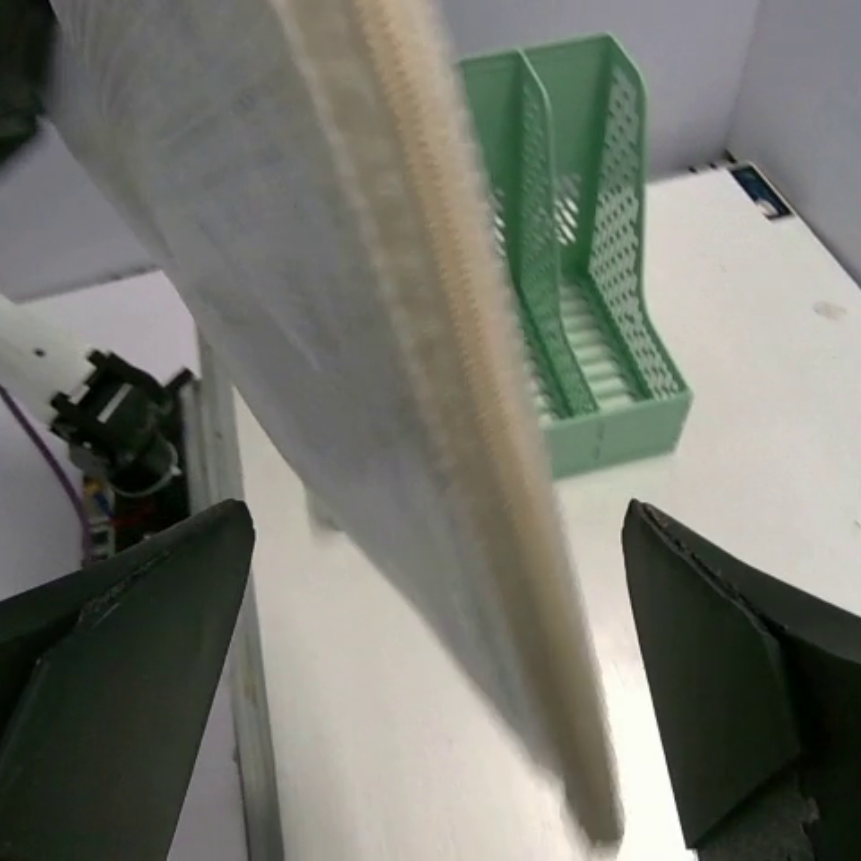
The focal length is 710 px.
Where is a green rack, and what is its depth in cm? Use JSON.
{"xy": [587, 291], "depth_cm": 78.5}
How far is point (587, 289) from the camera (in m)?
0.785
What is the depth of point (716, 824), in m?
0.098
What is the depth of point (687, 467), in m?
0.665
